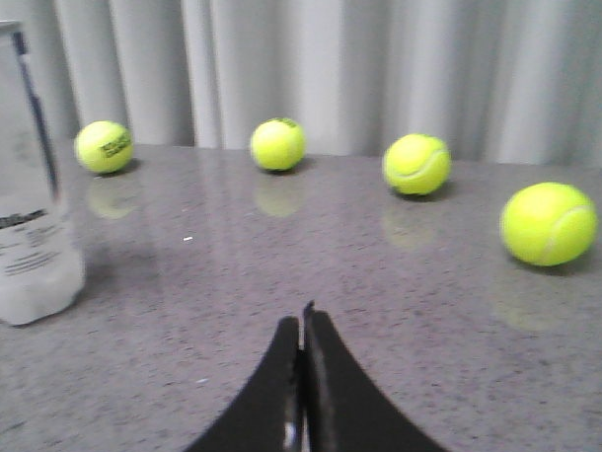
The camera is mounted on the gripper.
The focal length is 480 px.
In this image, the point at <119, 361> is behind the point at <63, 444> by roughly 2.2 inches.
The point at <210, 138> lies at roughly 28.9 inches from the camera.
A straight line from the point at <237, 91> to the point at <51, 24> would be 13.0 inches long.
From the viewpoint of this photo, the point at <208, 82> is 27.2 inches away.
Looking through the camera, the point at <237, 91> is about 26.8 inches away.
Of the two, the point at <316, 220> and the point at <51, 24>, the farther is the point at <51, 24>.
Taking depth into account, the point at <63, 444> and the point at <316, 220> are 11.8 inches apart.
